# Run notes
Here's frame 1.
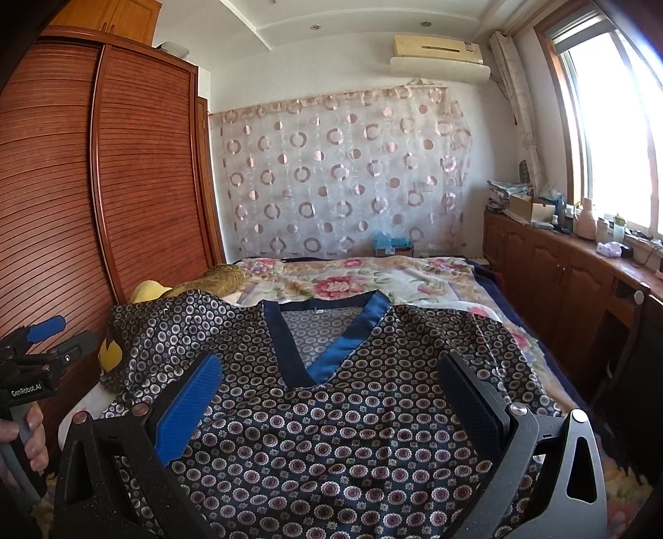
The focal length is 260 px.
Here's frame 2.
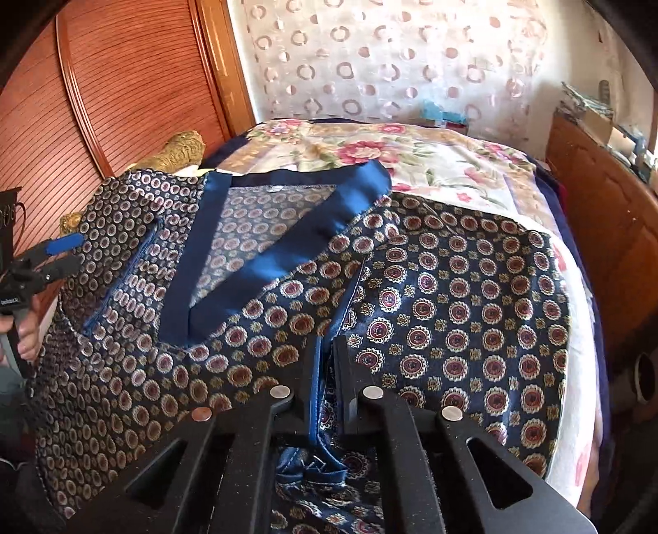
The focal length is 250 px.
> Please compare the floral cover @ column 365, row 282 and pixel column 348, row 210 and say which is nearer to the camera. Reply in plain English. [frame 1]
Measured from the camera, the closer of the floral cover @ column 365, row 282 and pixel column 348, row 210 is the floral cover @ column 365, row 282.
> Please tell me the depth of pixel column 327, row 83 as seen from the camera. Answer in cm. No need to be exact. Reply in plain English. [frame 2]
The distance from the camera to pixel column 327, row 83 comes out to 151 centimetres.
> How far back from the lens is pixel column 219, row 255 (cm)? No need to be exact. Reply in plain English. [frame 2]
The z-distance from the camera to pixel column 219, row 255 is 25 centimetres.
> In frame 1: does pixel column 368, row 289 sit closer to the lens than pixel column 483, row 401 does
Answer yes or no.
no
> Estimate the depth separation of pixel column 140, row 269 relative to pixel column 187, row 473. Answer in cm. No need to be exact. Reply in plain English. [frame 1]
The additional distance from the camera to pixel column 140, row 269, beyond pixel column 187, row 473, is 71 centimetres.
